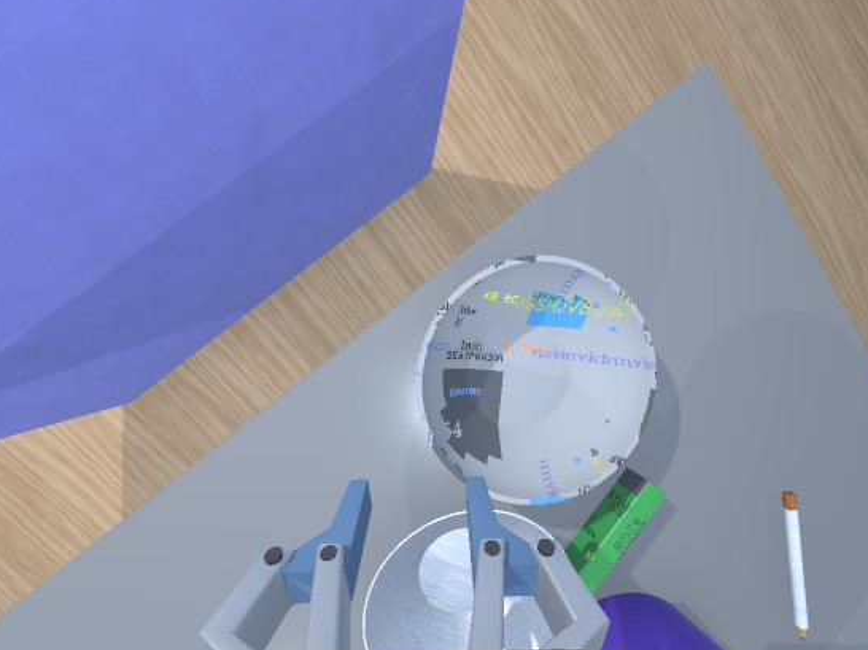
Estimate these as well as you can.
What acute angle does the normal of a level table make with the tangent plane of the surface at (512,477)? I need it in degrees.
37

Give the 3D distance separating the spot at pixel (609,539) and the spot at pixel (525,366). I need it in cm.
11.8

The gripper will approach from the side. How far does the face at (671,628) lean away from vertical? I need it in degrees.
4

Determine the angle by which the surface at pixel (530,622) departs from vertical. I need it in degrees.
41

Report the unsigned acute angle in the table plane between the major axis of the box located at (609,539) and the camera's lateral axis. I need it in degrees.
52

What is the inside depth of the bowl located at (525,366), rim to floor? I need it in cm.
3.4

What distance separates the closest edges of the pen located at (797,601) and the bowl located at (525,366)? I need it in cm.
16.1

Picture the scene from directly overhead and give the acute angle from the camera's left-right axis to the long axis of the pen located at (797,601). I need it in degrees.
79

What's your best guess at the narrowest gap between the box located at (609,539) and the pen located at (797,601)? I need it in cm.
11.0

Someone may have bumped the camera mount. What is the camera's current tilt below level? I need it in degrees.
84

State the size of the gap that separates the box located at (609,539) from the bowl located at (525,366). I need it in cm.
4.2

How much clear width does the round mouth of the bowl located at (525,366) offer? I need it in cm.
12.2

